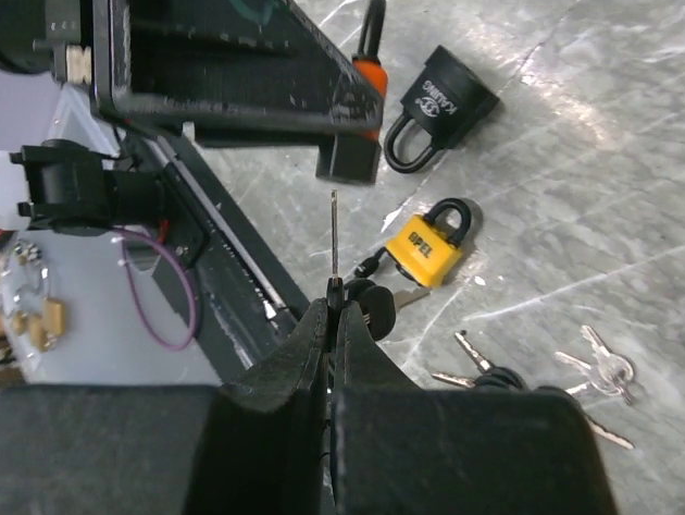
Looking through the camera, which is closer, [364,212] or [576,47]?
[576,47]

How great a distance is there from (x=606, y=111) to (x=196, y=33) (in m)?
0.248

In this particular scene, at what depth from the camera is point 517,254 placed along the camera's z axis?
0.297 meters

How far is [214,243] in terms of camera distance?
0.478 metres

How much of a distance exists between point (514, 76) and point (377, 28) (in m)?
0.178

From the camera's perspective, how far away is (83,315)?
0.661m

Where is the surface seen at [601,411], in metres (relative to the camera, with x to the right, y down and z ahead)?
(0.169, 0.100, 0.272)

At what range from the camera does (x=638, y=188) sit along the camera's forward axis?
0.832ft

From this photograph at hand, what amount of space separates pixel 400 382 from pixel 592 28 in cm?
28.8

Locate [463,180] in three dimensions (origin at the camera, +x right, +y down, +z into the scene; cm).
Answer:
(9.0, -5.7, 31.5)

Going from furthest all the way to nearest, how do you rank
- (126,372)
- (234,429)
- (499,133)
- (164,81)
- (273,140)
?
(126,372) > (499,133) > (273,140) > (164,81) > (234,429)

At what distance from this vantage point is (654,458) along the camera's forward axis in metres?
0.258

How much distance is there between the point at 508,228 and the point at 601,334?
9.1cm

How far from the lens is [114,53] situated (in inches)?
4.73

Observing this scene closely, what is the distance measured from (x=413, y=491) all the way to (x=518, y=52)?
32.3cm

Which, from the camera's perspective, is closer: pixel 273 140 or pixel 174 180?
pixel 273 140

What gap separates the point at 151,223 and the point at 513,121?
1.346 feet

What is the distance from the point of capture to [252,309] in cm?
44.8

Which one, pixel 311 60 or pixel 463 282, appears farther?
pixel 463 282

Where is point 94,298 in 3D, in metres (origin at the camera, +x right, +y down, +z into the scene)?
(-0.369, 0.061, 0.638)

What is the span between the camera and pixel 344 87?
0.143 metres

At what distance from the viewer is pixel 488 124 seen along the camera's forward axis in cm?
30.2

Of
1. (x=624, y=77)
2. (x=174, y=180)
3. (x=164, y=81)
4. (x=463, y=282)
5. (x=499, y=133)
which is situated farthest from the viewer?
(x=174, y=180)
